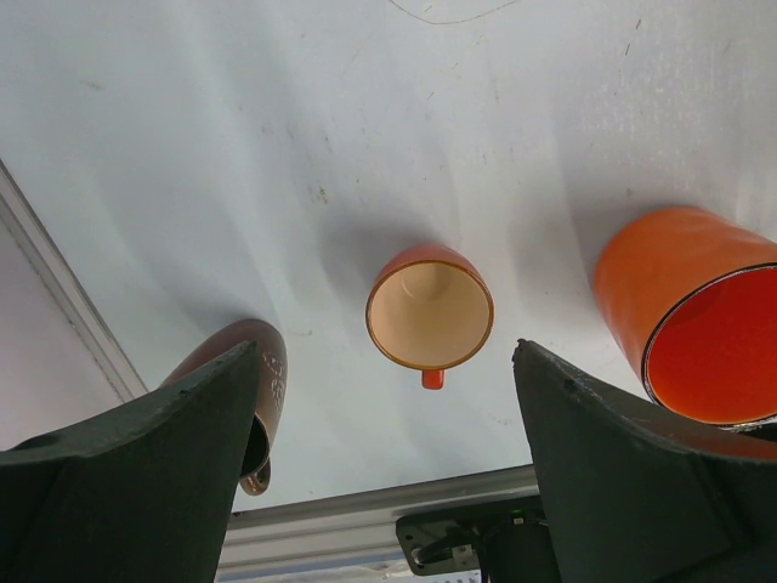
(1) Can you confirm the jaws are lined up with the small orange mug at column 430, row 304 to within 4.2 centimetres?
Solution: No.
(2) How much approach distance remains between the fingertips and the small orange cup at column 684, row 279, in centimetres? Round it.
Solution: Around 5 centimetres forward.
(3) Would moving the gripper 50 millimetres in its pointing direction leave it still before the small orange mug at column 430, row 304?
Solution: Yes.
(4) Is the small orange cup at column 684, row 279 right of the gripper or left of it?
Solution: Right, as far as I can tell.
